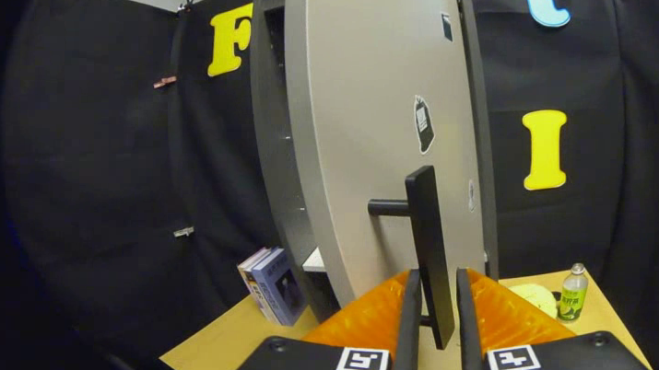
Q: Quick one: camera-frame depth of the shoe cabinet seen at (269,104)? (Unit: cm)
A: 48.2
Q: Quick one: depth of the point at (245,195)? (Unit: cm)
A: 104.6
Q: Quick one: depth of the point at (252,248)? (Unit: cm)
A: 108.8
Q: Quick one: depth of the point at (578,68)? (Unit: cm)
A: 67.8
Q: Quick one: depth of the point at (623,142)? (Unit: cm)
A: 68.2
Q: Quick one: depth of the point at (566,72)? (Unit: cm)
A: 70.0
